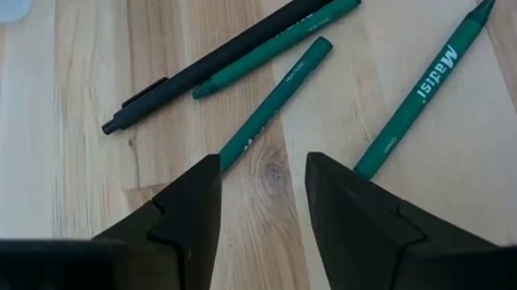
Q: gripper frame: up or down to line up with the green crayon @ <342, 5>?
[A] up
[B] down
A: A
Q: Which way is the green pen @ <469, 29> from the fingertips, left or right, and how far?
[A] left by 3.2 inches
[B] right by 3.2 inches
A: B
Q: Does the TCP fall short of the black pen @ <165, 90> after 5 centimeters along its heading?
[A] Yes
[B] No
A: A
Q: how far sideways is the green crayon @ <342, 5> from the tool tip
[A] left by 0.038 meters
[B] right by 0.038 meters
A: B
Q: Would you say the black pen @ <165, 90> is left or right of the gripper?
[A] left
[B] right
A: A
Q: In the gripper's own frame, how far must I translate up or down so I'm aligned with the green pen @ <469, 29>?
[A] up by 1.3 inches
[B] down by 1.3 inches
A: A
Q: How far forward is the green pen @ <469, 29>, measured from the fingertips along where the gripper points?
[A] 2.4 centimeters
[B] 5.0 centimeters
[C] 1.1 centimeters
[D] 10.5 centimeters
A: B
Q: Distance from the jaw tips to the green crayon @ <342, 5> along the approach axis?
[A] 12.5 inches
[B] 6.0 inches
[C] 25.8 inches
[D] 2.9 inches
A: D
